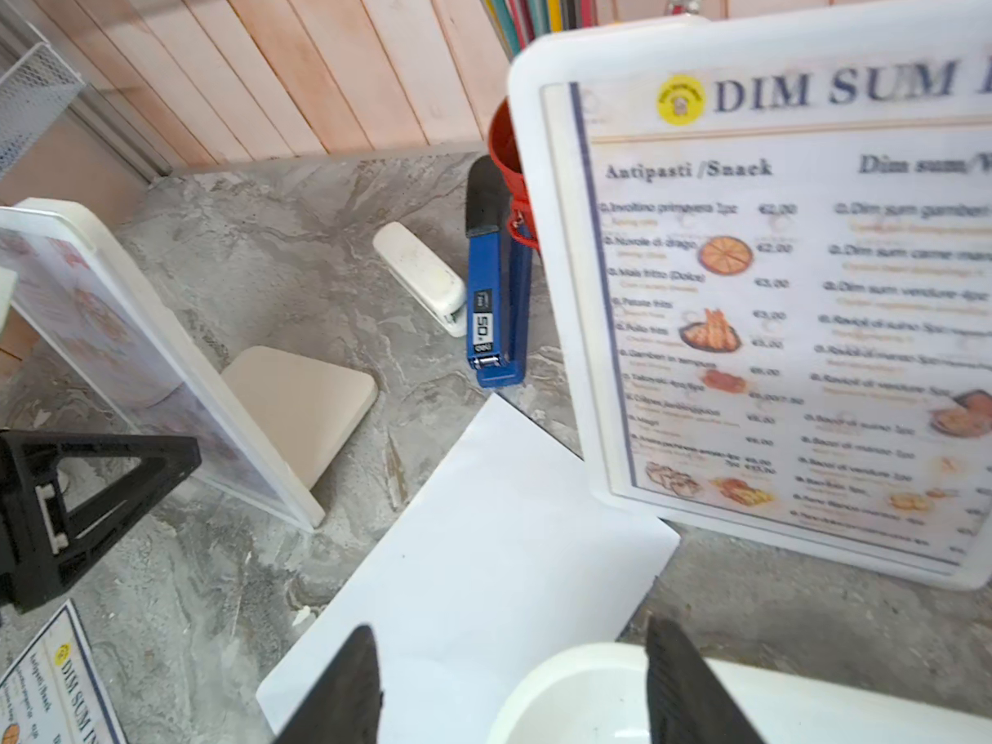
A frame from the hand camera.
In order to be centred horizontally, the white rounded plastic menu holder seen at (x=966, y=167) would have to be shifted to the left.
Gripper direction (vertical, image) to get away from the white rounded plastic menu holder seen at (x=966, y=167): down.
